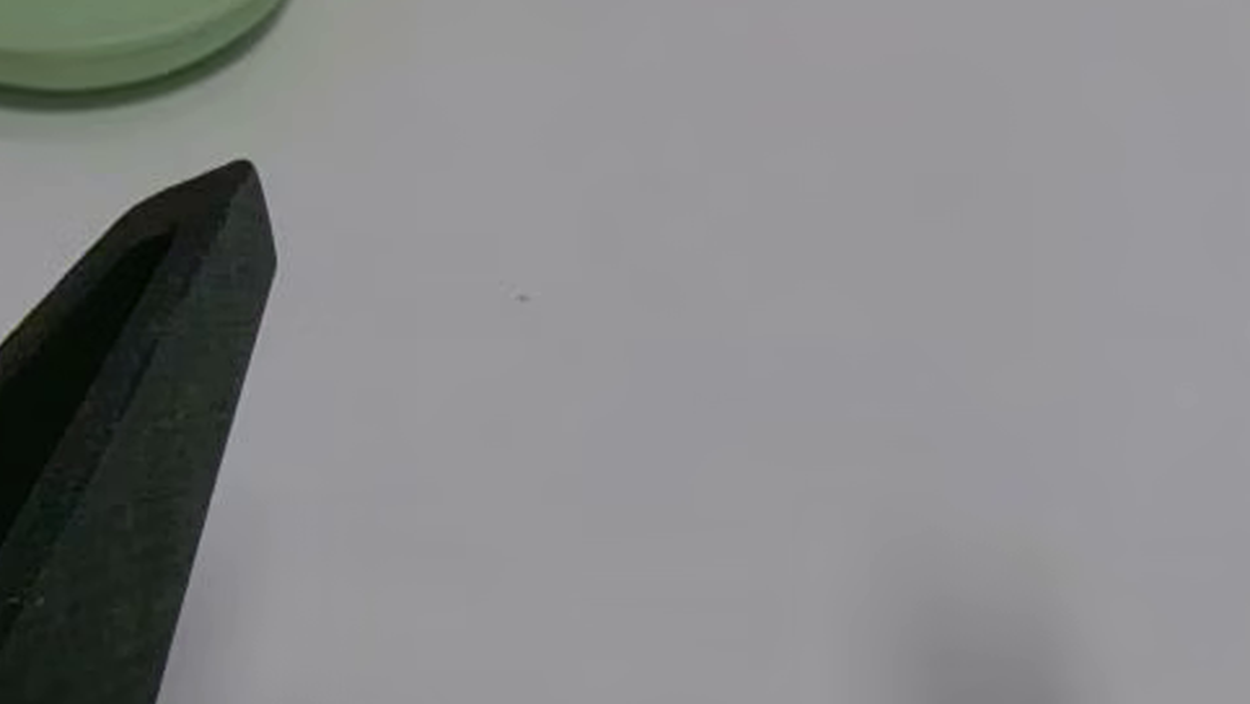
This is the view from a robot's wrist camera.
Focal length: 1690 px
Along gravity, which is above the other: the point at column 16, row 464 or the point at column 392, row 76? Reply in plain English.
It's the point at column 16, row 464.
